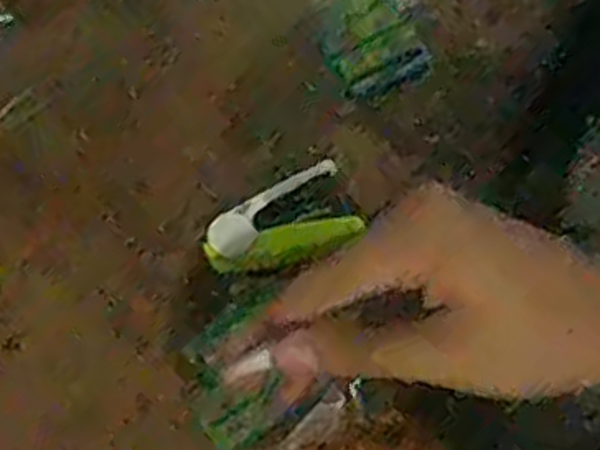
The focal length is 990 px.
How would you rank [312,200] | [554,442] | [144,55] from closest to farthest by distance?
[554,442]
[312,200]
[144,55]

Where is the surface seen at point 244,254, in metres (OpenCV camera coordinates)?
(-0.030, 0.016, 0.535)

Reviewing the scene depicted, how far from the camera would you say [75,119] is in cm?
58.3

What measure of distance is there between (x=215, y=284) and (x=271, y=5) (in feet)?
0.590

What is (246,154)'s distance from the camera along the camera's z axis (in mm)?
581

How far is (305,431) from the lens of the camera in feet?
1.212

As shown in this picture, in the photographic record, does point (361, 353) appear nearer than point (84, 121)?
Yes

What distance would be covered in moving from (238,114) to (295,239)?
0.097 meters

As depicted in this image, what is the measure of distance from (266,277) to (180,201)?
3.01 inches

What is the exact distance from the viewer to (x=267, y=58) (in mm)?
594

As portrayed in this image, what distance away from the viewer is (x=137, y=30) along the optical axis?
0.599 meters

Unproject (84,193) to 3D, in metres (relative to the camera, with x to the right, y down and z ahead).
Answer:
(-0.125, -0.018, 0.576)

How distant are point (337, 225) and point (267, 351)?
0.188m

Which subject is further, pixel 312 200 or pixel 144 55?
pixel 144 55

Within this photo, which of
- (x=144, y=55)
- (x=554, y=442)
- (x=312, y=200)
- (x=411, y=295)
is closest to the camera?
(x=411, y=295)

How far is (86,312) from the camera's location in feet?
1.794

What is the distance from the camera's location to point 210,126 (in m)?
0.586

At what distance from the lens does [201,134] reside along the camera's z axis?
1.913 ft

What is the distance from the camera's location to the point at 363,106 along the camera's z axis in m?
0.586

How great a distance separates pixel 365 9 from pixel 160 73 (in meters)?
0.129

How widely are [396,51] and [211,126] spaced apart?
119 mm

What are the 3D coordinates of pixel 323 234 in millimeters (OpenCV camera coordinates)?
(13, 5, 536)

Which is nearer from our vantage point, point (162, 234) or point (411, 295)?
point (411, 295)
